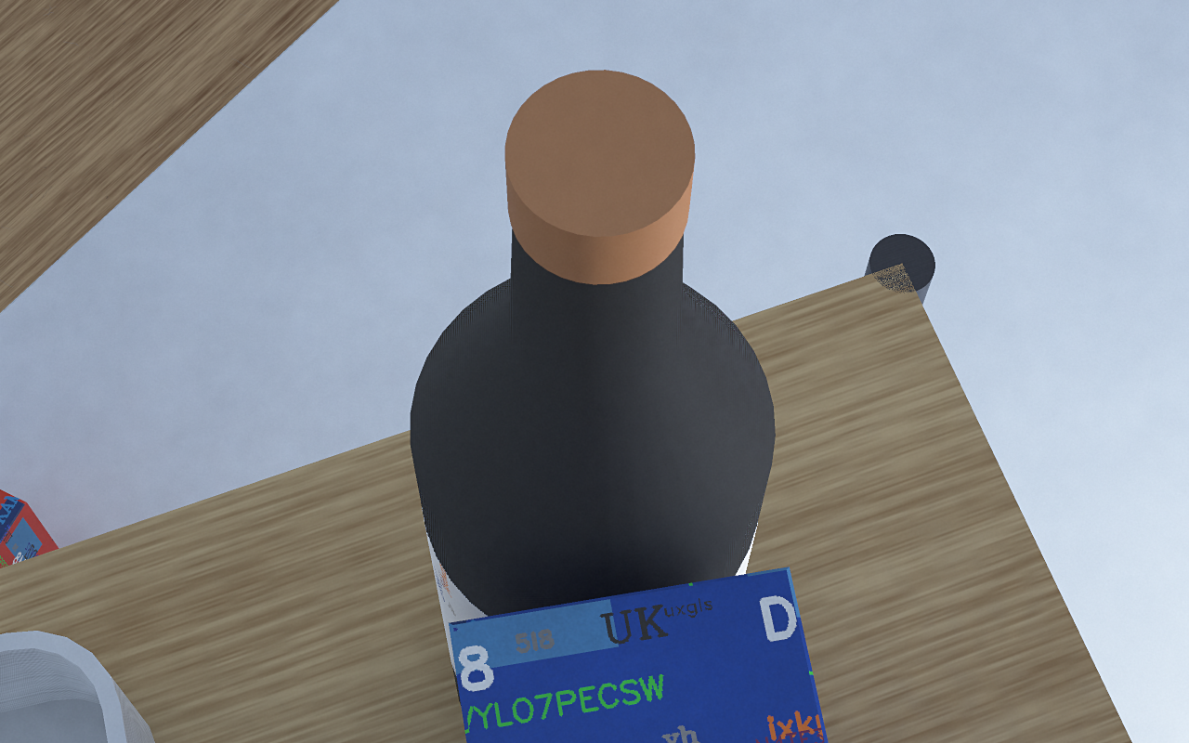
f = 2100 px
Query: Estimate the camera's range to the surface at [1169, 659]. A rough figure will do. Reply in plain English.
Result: Maybe 1066mm.
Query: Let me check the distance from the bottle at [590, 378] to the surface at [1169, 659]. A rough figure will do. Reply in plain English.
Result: 766mm or so.
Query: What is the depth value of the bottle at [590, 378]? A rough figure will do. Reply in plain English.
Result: I'd say 374mm.
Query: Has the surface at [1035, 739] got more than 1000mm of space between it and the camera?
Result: no
